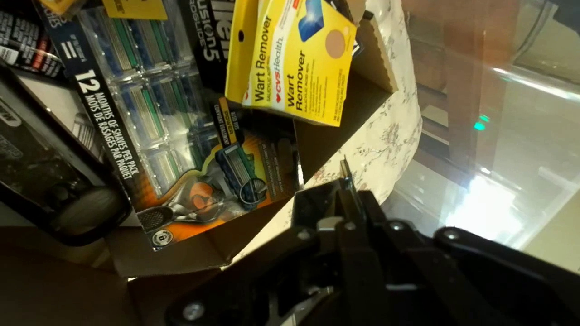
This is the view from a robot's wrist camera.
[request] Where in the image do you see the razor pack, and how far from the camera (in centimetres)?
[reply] <172, 113>, 21 cm
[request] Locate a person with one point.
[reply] I don't see a person.
